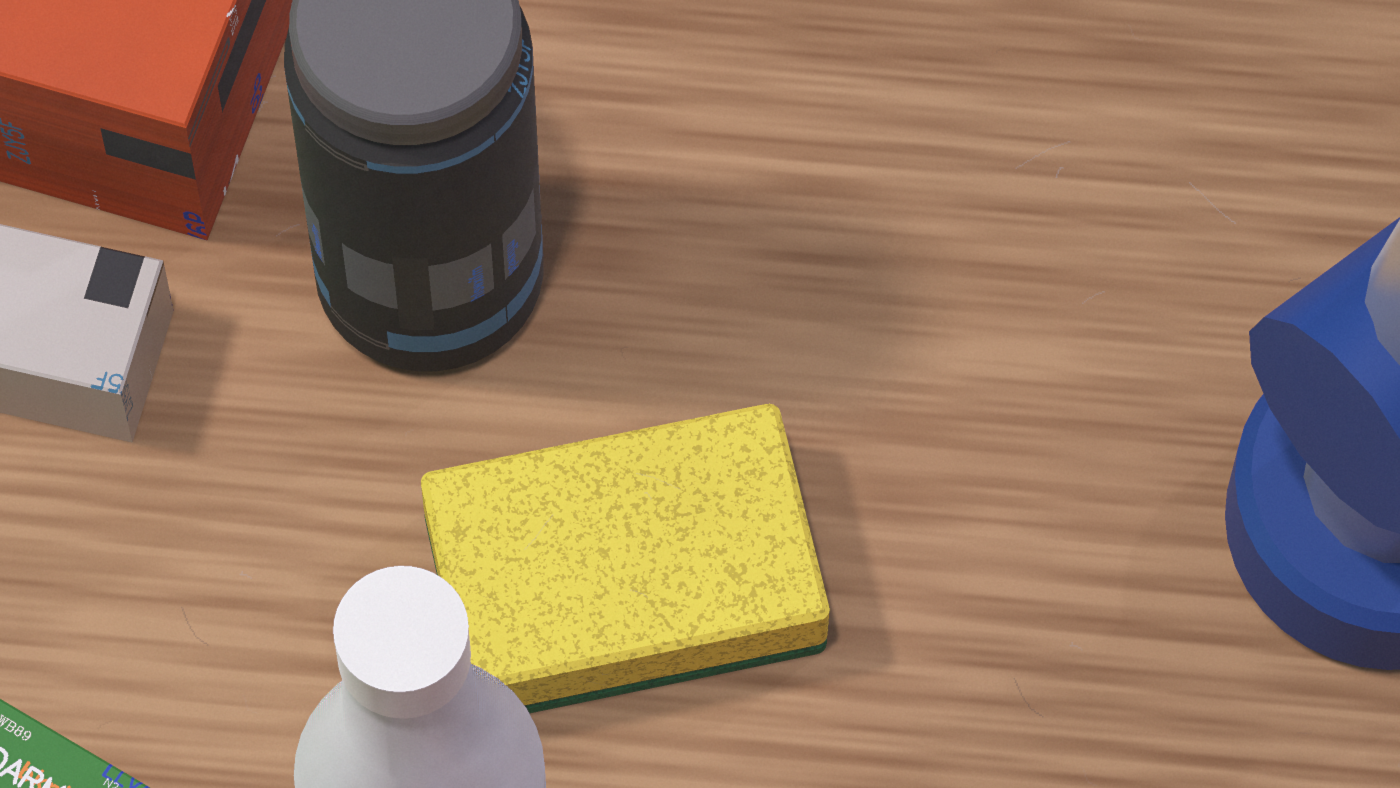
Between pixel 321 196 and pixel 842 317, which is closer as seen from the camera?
pixel 321 196

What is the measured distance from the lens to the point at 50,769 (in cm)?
134.1

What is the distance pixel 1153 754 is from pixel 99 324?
307 mm

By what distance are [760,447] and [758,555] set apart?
0.103ft

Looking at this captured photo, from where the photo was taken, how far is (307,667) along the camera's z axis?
1.377 m

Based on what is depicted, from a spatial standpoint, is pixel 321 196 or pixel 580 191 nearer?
pixel 321 196

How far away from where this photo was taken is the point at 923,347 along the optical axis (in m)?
1.417

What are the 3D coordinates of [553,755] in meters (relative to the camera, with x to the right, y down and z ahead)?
(-0.039, 0.097, 1.367)

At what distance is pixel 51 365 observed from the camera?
1376 mm

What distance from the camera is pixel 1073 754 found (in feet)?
4.488

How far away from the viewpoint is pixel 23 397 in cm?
139.2

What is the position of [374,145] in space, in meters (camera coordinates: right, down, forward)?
(-0.082, -0.063, 1.290)

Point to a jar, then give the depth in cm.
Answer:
(418, 173), 129.5 cm

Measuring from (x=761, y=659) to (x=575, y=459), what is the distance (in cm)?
7.4

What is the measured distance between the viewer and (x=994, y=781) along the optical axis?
1.365 meters

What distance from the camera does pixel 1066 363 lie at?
1415 mm

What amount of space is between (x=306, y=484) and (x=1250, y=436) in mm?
258
